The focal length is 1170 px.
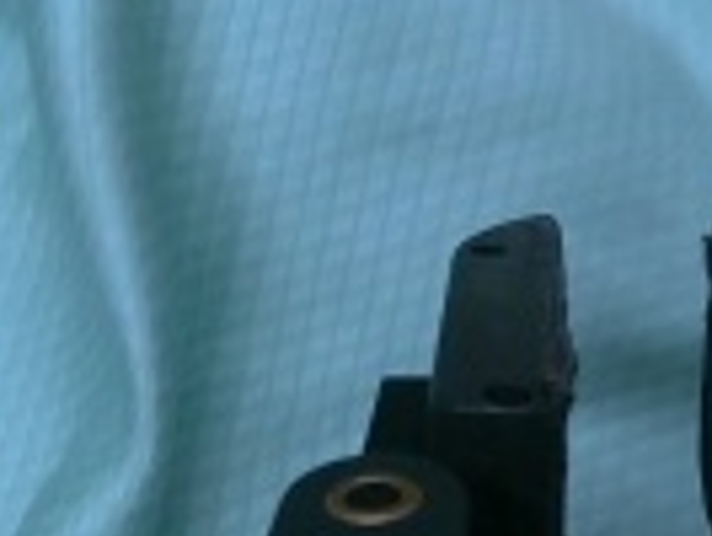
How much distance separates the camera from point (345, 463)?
75 mm

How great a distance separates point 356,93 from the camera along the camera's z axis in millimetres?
138

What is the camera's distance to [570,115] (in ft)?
0.434

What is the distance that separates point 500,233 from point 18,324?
6.9 centimetres

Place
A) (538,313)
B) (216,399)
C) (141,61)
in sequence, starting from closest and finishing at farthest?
(538,313)
(216,399)
(141,61)

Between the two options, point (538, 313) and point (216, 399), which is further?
point (216, 399)

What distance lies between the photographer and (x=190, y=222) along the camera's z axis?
0.423ft

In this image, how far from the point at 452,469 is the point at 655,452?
0.142ft

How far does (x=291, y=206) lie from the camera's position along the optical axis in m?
0.128

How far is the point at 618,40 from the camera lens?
0.459 feet

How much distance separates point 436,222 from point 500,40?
0.99 inches

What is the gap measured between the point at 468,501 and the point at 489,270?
0.091 feet

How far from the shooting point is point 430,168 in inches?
5.11

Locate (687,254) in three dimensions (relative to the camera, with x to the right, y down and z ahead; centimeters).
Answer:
(3.7, -0.1, 12.5)

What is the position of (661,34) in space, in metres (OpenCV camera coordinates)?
(0.040, -0.031, 0.149)

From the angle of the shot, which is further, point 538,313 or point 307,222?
point 307,222

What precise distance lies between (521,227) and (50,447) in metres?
0.064

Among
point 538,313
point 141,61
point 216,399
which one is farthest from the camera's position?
point 141,61

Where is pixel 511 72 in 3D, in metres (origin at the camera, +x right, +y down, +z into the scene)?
(0.018, -0.023, 0.134)

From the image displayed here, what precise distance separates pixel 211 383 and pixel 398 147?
0.033 m

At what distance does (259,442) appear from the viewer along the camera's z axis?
11.9 cm

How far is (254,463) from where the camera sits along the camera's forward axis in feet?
0.387

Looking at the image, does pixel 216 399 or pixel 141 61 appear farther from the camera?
pixel 141 61
